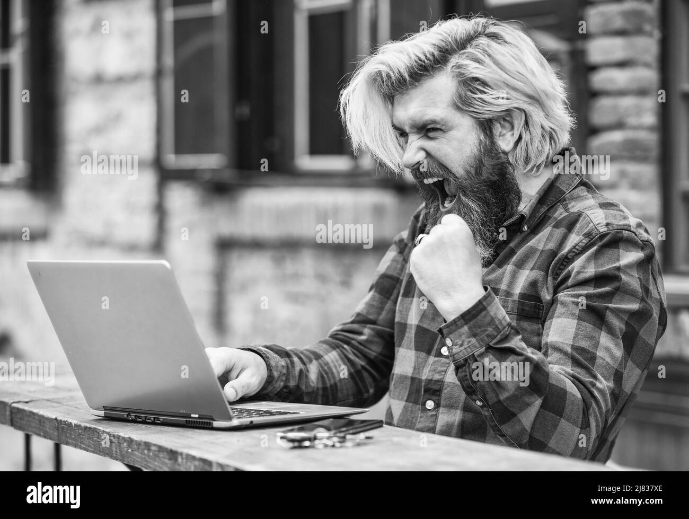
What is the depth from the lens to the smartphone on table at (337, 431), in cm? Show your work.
Edge pixels: (279, 433), (383, 425)
True size across the line of sight ≈ 13.6 cm
Apparent size = √((383 - 279)² + (433 - 425)²) = 104 px
Focal length ≈ 1990 px
Depth = focal length × true size / apparent size = 1990 × 13.6 / 104 = 260.2 cm
